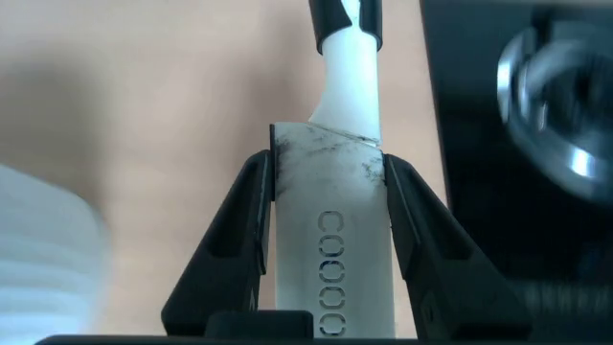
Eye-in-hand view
What depth would a depth sensor at the camera report for the spot at (348, 37)? 5.8 inches
How far is the spot at (369, 41) away from the spot at (348, 37)? 0.4 inches
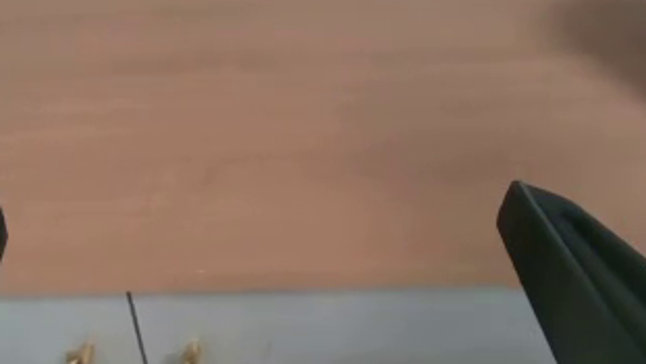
What depth would a depth sensor at the camera report for the spot at (84, 182)? 18.3 inches
How far is the spot at (32, 28) away from the spot at (69, 184)? 10.4 inches
